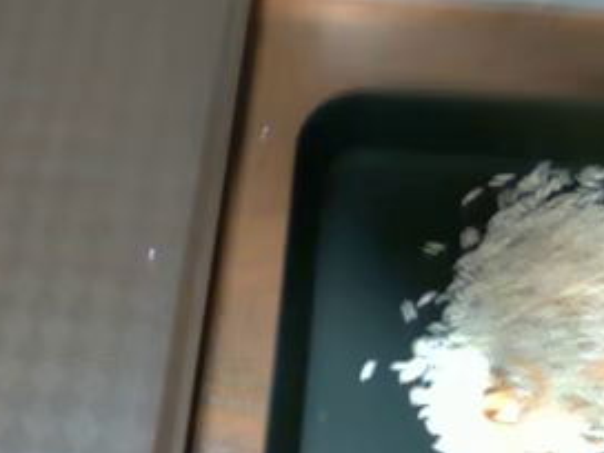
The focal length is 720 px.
The spot at (52, 169) — depth?

Around 303 millimetres.

Depth estimate for the spot at (554, 69), please.

Around 305 millimetres.

Give the 3D distance separating the spot at (554, 69) and the spot at (27, 180).

Around 228 millimetres.

From the camera, how far is the spot at (485, 23)?

Around 312 millimetres.

